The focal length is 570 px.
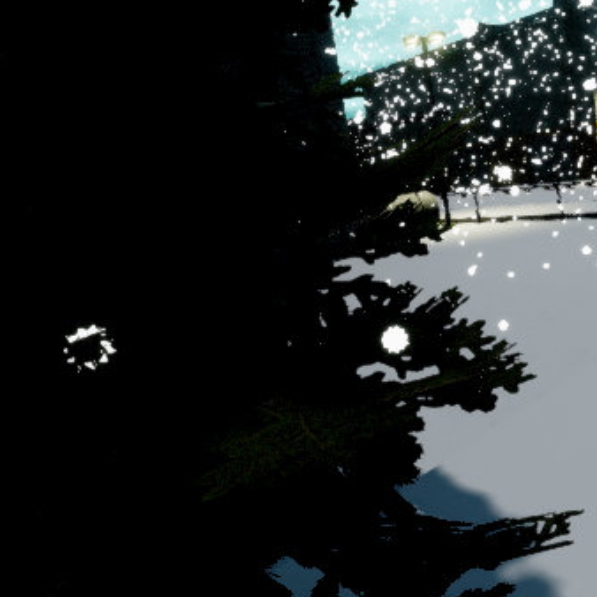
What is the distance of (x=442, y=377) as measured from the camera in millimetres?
2125

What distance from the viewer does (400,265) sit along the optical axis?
1936 cm

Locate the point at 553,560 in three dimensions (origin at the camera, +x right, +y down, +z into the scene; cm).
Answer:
(195, 195, 433)

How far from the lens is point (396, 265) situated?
19.5 metres

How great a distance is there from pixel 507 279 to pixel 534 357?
6.01m

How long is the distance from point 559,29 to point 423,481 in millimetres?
49001

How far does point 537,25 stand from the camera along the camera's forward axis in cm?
4606

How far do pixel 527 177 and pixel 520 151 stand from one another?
273 cm

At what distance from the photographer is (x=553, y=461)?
18.2 feet

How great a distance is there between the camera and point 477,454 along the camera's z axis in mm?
6051

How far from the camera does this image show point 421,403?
3824 millimetres

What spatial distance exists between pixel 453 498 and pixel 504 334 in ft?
17.5

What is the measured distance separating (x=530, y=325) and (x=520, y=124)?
47.2m

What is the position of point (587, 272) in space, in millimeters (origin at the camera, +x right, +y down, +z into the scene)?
(7391, -610, 13412)

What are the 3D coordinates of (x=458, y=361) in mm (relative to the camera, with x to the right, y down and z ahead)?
(1221, 458, 4198)

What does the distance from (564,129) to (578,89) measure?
152 inches

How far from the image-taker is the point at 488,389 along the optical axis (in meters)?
3.75

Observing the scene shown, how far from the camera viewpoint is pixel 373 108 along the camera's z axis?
6778 cm
